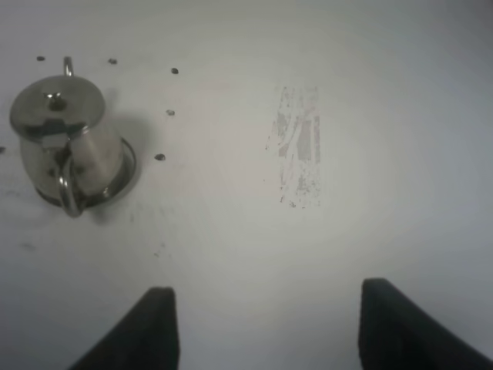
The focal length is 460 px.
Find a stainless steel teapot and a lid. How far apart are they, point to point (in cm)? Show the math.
Stainless steel teapot: pixel (78, 161), depth ≈ 37.6 cm
Lid: pixel (60, 104), depth ≈ 37.0 cm
Difference across the image ≈ 4.6 cm
Depth difference = 37.6 - 37.0 = 0.6 cm
Straight-line distance = sqrt(difference across the image^2 + depth difference^2) = sqrt(4.6^2 + 0.6^2) = 4.6 cm
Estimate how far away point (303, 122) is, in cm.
49.8
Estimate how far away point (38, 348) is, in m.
0.352
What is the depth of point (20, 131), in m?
0.357
